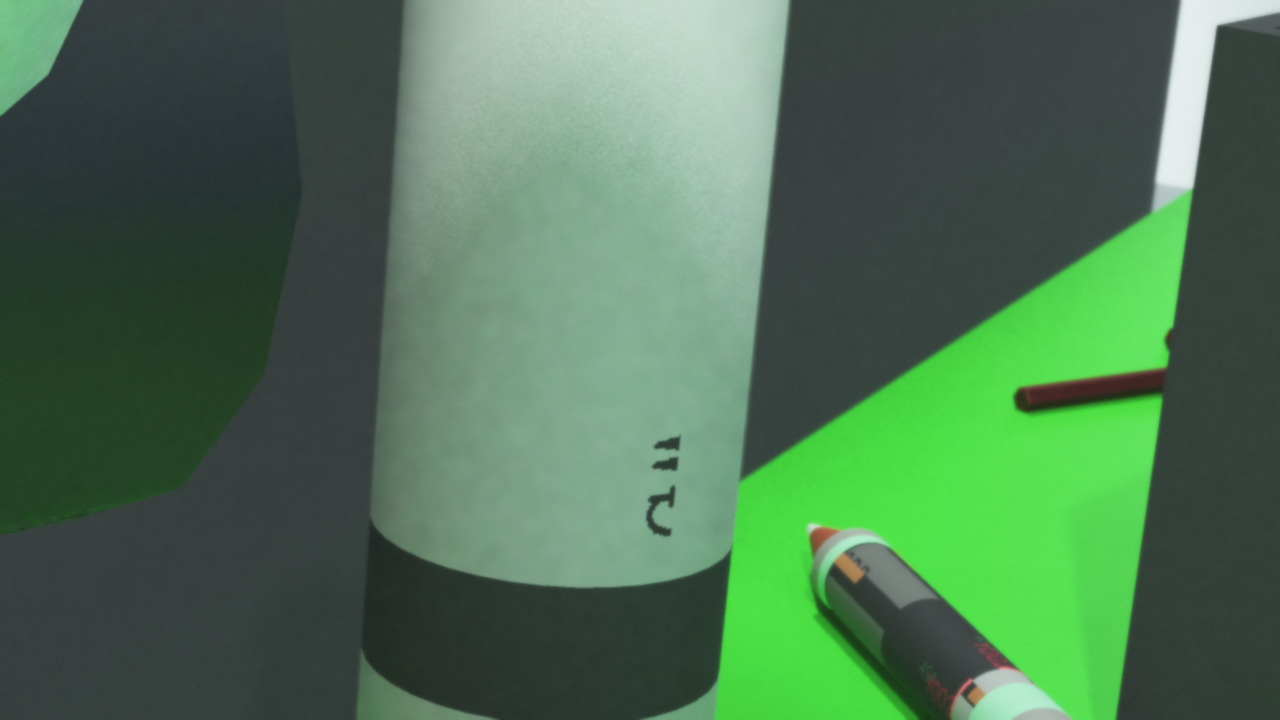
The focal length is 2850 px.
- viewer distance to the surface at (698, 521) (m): 0.398
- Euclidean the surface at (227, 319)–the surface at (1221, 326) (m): 0.248
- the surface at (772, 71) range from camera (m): 0.388
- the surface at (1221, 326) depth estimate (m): 0.411
